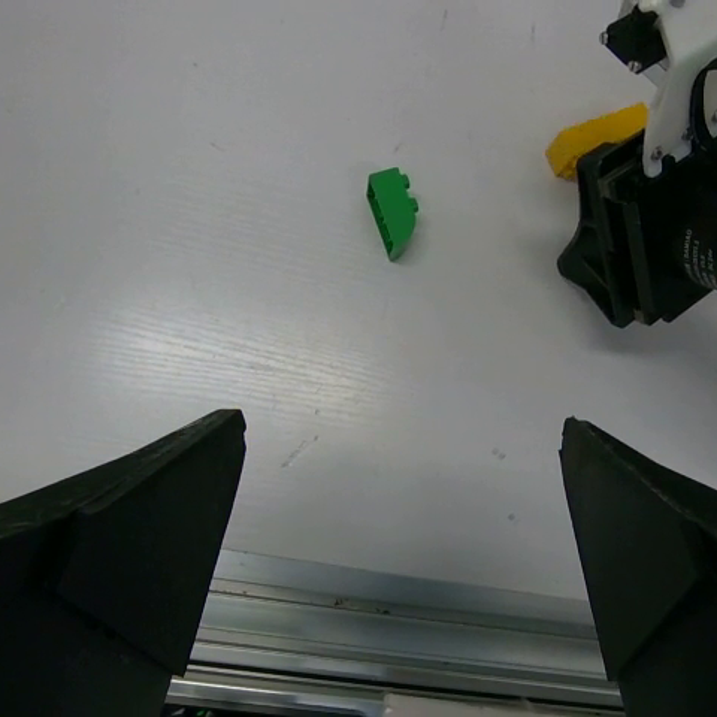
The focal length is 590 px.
In the picture, would the green lego at (395, 208) be moved right or left to get to the smaller yellow lego at (560, 148)? Answer in JSON.
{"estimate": "right"}
width of the green lego at (395, 208) less than 3.9 cm? Answer in JSON.
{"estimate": true}
